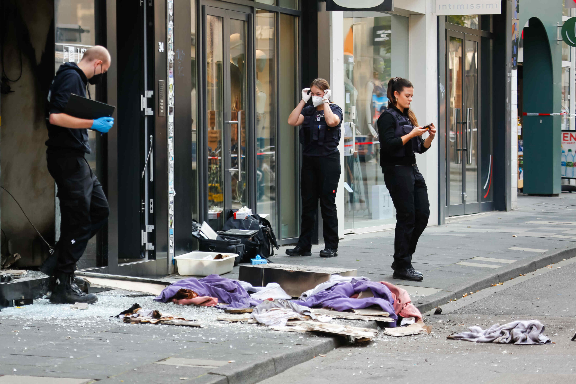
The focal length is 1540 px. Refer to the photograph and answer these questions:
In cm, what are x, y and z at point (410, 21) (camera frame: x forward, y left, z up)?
(2564, -205, 284)

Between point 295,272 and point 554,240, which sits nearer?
point 295,272

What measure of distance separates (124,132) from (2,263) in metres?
2.33

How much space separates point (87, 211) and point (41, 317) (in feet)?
3.57

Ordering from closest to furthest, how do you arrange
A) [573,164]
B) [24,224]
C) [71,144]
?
[71,144] → [24,224] → [573,164]

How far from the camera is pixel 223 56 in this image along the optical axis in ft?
60.4

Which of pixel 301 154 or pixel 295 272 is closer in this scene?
pixel 295 272

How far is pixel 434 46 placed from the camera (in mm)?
25969

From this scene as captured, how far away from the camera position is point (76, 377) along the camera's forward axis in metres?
7.88

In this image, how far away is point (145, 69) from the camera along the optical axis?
50.6ft

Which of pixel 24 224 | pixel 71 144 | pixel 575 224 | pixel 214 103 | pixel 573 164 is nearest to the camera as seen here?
pixel 71 144

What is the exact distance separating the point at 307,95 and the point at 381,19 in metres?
6.51

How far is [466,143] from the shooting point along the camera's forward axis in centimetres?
2895

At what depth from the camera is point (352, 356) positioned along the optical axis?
9.78 meters

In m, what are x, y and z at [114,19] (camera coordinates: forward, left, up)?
(14.34, 1.62, 1.60)

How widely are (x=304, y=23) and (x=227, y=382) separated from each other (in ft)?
42.1

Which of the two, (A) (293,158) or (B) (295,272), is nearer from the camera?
(B) (295,272)

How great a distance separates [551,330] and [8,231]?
5.34m

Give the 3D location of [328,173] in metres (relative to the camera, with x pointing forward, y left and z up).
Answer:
(18.12, -0.48, 0.22)

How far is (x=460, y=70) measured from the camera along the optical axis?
28.7m

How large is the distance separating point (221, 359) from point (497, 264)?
9057 millimetres

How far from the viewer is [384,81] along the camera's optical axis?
2491 cm

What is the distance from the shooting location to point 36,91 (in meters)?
14.1
